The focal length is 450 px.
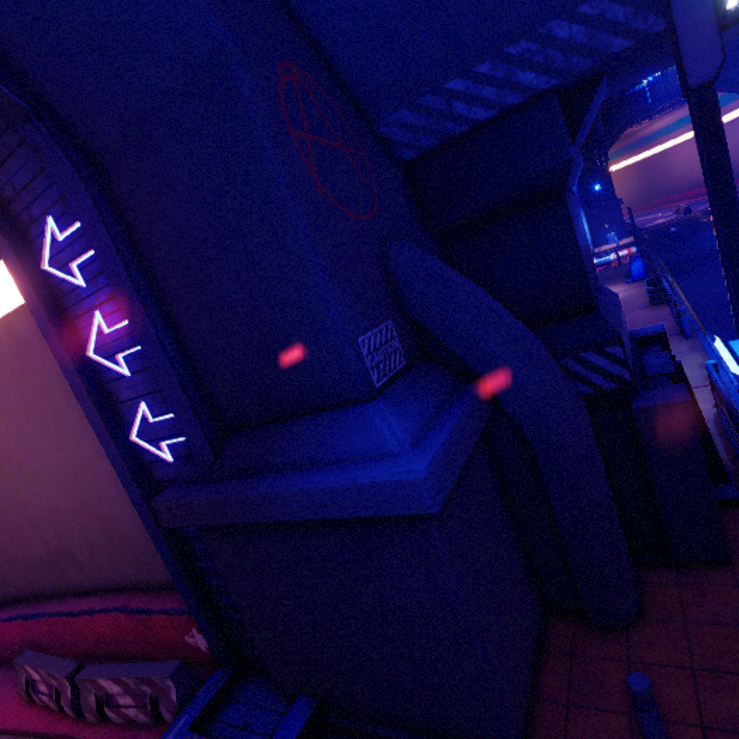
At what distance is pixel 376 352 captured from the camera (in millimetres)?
5284

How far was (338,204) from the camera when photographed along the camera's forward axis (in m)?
5.28

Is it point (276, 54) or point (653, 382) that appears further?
point (653, 382)

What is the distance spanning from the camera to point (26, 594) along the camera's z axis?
1182 cm

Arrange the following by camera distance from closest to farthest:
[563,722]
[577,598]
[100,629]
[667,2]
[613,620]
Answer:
[667,2], [563,722], [613,620], [577,598], [100,629]

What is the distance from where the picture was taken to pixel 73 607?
414 inches

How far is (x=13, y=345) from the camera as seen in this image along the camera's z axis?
887 cm

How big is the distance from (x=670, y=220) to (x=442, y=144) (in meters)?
53.2

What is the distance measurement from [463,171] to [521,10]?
2.04m

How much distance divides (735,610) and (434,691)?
4140mm

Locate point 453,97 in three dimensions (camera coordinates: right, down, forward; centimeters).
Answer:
(115, -369, 607)

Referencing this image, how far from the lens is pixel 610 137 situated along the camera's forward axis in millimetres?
44722

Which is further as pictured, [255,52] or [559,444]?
[559,444]

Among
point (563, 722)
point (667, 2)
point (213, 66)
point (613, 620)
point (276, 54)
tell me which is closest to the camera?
point (667, 2)

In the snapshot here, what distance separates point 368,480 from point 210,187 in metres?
3.60

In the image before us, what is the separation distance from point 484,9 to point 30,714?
14726 mm

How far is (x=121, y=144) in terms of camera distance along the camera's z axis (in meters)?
5.36

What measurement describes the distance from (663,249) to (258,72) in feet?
123

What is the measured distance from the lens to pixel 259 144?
4536 mm

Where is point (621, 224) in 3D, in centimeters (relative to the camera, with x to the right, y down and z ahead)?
(2638, -1517, 4647)

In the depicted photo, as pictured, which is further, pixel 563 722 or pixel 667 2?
pixel 563 722

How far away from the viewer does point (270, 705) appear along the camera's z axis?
7.30 m

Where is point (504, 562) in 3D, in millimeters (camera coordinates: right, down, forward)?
(1820, 2589, 6027)
